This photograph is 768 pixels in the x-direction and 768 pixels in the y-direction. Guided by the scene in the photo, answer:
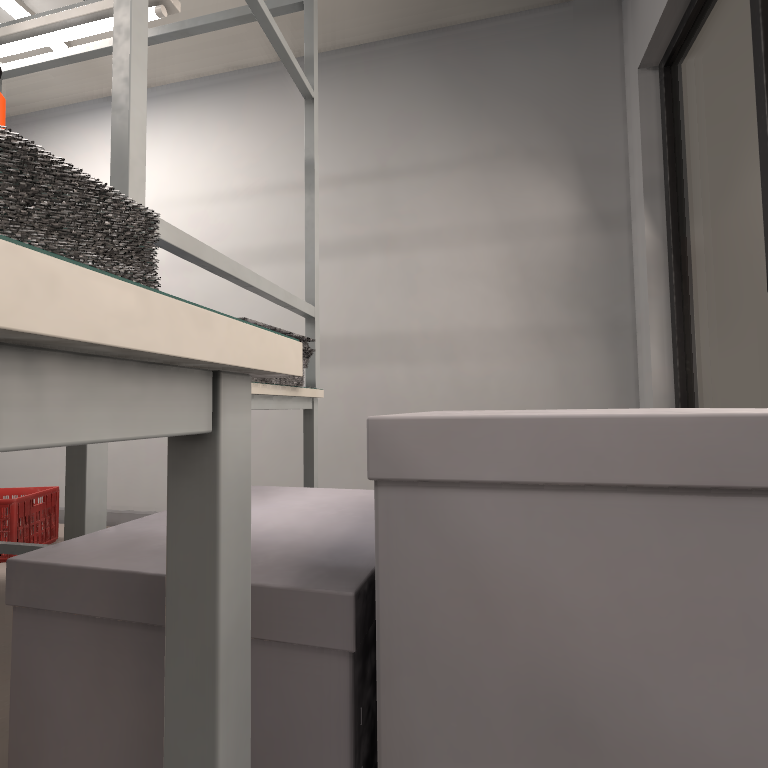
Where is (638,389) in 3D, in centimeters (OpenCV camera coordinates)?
(122.4, 2.6, 215.1)

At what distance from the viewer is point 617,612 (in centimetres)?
30.6

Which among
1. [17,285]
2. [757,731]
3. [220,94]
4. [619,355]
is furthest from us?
[220,94]

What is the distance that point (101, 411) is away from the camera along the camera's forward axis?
20.2cm

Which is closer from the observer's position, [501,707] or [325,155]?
[501,707]

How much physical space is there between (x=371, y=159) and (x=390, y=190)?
220mm

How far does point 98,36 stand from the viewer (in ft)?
8.178

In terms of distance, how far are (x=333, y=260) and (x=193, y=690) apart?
8.008 ft

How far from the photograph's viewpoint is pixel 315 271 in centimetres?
158.3

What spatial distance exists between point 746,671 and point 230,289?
276.5 cm

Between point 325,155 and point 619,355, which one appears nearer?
point 619,355

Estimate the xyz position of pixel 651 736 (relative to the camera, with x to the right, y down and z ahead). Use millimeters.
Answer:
(178, 235, 298)

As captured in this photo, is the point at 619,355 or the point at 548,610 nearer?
the point at 548,610

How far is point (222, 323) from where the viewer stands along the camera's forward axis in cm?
25.2

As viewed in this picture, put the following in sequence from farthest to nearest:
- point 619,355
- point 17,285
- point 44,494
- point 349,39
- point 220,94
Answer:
point 220,94 → point 349,39 → point 44,494 → point 619,355 → point 17,285

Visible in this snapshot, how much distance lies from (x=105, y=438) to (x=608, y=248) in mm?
2460

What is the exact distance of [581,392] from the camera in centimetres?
220.8

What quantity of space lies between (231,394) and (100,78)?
3.582 meters

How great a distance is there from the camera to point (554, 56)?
231.9 centimetres

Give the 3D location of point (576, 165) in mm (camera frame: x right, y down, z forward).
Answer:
(976, -1108, 2267)

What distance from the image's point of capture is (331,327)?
8.285 ft

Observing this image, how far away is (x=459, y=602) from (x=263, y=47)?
317.5 cm

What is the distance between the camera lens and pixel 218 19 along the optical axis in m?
1.726
